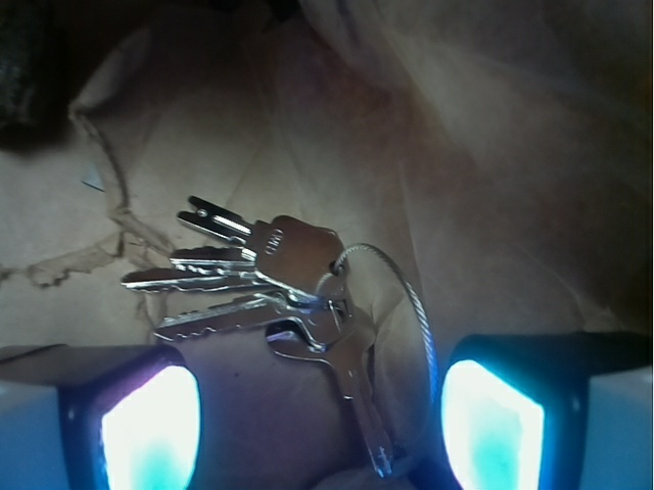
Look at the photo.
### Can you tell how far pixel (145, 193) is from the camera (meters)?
0.094 m.

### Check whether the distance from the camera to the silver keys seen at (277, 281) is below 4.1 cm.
No.

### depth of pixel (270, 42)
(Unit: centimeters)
10.1 cm.

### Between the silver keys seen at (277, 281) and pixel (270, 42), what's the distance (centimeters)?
7.3 cm.

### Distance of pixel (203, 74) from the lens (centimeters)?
10.1 cm.

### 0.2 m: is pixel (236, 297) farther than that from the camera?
No.

